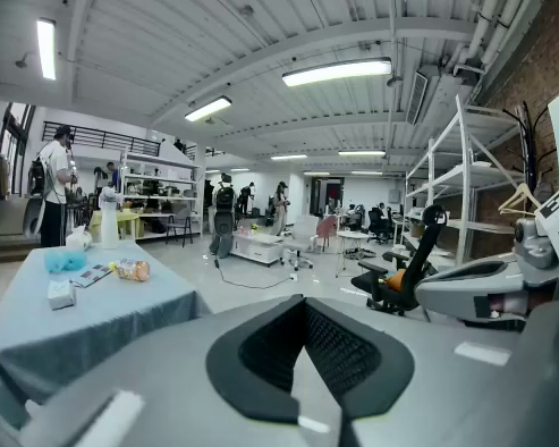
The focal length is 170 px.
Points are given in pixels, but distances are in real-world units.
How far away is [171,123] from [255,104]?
2.475 m

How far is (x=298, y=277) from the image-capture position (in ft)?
8.103

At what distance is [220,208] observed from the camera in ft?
9.392

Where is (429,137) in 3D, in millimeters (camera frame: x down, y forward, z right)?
(-2065, 2939, 3590)

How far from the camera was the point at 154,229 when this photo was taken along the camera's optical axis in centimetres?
374.1

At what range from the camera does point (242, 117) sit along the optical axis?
3.463 m

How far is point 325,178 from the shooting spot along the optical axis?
535.7 centimetres

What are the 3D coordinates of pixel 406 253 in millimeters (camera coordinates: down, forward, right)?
(581, 2603, 2280)

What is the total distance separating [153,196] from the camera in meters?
3.348

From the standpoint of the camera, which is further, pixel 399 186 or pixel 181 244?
pixel 399 186

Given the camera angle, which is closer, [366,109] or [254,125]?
[366,109]

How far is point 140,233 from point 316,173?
16.582 ft

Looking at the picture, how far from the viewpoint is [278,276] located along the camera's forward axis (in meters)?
2.477

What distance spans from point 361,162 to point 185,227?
5.148 m

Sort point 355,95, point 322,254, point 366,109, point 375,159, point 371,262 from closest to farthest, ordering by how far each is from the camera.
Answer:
point 355,95 → point 366,109 → point 371,262 → point 322,254 → point 375,159

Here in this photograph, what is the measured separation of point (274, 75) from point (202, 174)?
3443 mm

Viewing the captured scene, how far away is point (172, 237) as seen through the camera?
4087 mm

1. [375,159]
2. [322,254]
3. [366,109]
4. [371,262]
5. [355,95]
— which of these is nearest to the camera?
[355,95]

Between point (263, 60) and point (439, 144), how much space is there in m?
2.220

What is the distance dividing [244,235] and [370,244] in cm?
363.6

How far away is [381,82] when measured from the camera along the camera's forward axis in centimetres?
175.0

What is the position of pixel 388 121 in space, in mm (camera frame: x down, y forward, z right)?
(-1847, 2430, 1945)

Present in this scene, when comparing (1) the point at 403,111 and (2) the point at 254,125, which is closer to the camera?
(1) the point at 403,111
